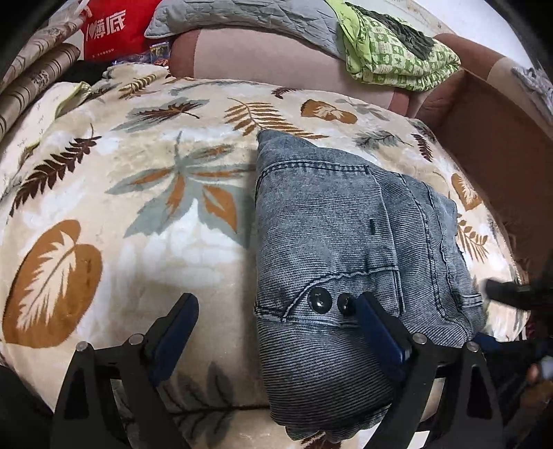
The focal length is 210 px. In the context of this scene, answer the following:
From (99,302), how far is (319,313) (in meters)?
0.144

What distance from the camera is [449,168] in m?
0.385

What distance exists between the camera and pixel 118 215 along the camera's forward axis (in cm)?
14.6

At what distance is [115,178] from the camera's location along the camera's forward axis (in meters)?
0.168

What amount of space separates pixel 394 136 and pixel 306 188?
15.56 inches

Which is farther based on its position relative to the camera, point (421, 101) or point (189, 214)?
point (421, 101)

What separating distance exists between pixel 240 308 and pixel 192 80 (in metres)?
0.539

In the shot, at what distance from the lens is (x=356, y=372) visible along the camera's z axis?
0.269 feet

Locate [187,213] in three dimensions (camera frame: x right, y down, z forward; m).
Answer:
(-0.072, -0.019, 0.163)

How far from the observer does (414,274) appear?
123 millimetres

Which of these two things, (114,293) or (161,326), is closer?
(161,326)

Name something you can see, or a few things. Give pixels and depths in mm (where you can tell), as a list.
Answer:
- green checked cloth (397, 51)
- pants (339, 249): 123 mm
- red bag (114, 31)
- blanket (138, 193): 164 mm
- grey quilted cover (241, 15)
- pink-brown sofa (270, 55): 424 mm

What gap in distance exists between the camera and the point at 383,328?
0.253 feet

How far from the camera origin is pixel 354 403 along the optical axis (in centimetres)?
7.1

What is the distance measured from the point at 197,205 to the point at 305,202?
0.303ft

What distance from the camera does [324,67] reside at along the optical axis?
17.75 inches

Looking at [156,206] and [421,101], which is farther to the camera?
[421,101]

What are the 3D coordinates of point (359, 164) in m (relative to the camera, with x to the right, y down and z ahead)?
(0.069, -0.060, 0.159)
